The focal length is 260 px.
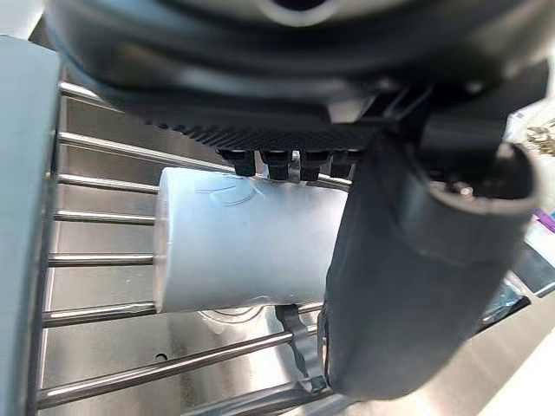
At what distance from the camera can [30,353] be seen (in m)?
0.073

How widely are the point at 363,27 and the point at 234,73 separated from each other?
22 mm

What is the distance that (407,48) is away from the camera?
0.132ft

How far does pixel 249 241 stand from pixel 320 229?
3.5 centimetres

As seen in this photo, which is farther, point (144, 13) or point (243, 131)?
point (243, 131)

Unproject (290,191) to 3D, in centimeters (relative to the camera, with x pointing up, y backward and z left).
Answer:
(1.5, -12.8, -0.1)

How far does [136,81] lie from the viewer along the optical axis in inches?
1.88

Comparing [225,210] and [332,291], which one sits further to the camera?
[225,210]

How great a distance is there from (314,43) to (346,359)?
0.070 meters

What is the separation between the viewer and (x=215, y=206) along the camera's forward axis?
0.109 m

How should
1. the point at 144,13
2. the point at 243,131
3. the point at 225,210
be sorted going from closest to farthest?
the point at 144,13 → the point at 243,131 → the point at 225,210

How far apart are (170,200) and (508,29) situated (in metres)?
0.107

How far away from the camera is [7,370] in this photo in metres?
0.061

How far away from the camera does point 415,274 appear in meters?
0.049

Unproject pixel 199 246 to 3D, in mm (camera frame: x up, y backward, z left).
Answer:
(-10, -104, 36)

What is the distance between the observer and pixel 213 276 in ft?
0.354

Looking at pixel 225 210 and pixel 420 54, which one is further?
pixel 225 210

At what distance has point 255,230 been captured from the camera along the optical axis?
4.48 inches

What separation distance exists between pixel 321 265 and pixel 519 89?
96 mm

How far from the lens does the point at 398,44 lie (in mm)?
40

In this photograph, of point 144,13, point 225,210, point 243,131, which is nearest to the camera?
point 144,13

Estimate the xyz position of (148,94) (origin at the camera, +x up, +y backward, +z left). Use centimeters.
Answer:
(2.4, -4.9, 2.7)
